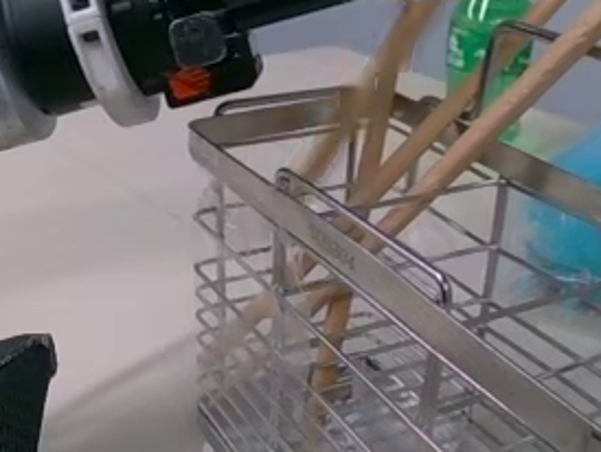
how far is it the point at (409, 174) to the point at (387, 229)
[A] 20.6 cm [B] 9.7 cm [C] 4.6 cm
C
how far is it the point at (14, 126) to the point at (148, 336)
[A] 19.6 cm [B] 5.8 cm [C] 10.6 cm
A
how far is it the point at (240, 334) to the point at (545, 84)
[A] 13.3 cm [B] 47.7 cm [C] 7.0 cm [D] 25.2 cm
A
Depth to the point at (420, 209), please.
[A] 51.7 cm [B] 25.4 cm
B
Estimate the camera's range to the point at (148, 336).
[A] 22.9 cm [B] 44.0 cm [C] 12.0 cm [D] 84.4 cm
B
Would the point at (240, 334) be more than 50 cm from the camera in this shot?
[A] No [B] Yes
A
